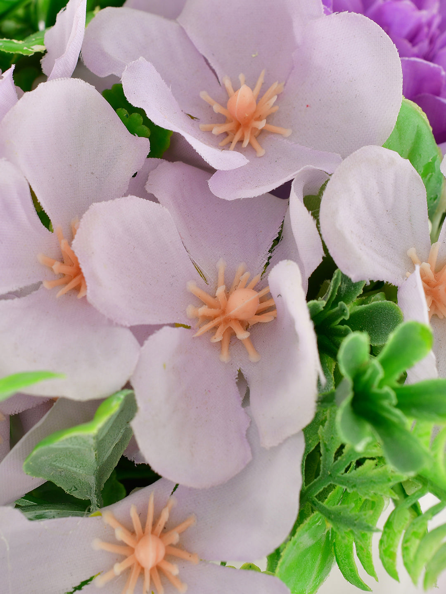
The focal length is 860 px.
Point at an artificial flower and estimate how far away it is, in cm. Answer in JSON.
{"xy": [182, 361], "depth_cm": 12.8}
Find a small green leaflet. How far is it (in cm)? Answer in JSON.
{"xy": [86, 450], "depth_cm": 12.6}
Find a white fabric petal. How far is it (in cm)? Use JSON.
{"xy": [285, 361], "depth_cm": 12.5}
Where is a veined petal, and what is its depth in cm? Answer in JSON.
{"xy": [374, 216], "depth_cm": 13.3}
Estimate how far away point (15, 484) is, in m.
0.132
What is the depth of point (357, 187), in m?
0.128
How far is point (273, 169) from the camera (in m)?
0.141
